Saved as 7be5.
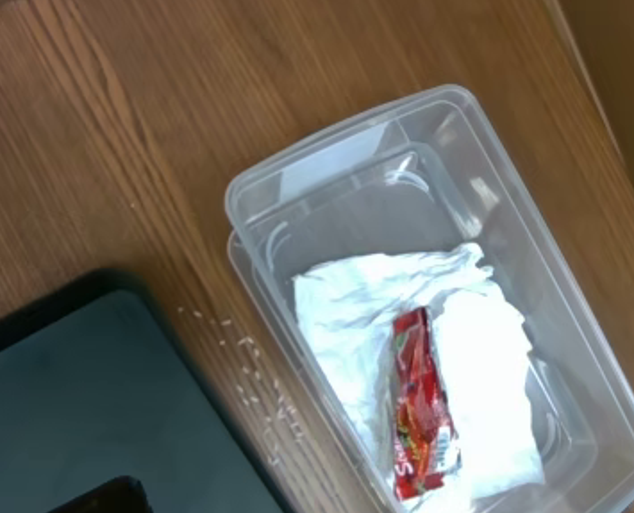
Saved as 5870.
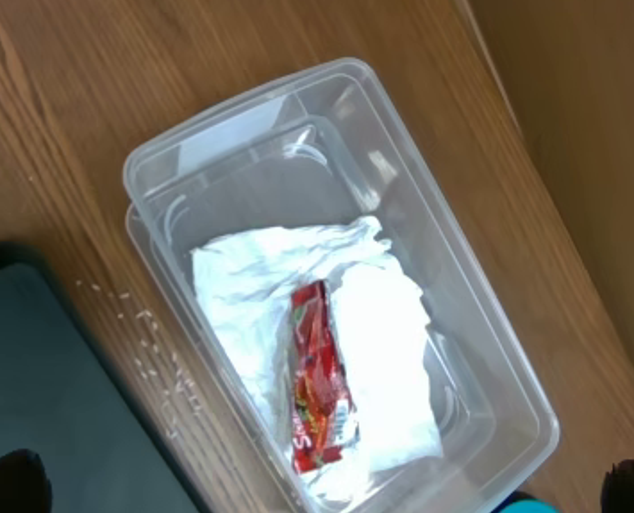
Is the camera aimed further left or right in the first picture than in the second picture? left
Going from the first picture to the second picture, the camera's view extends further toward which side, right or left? right
